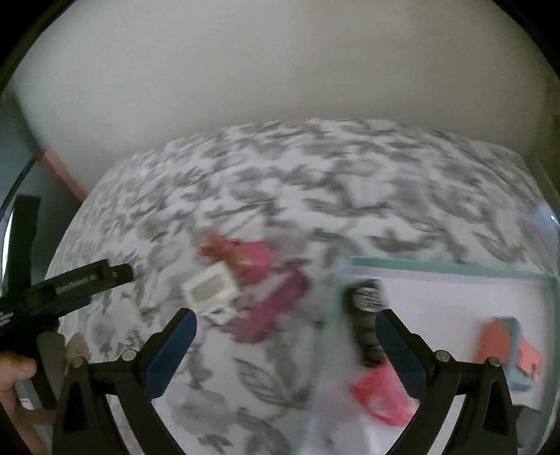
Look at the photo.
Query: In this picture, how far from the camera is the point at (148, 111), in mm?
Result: 432
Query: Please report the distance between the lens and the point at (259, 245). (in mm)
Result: 196
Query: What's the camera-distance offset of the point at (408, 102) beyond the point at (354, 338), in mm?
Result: 133
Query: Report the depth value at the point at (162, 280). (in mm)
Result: 238
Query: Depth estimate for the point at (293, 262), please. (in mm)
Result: 212
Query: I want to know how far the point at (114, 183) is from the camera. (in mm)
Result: 471
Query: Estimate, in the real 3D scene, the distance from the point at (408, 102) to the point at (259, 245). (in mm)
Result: 388
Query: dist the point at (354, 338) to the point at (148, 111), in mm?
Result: 693
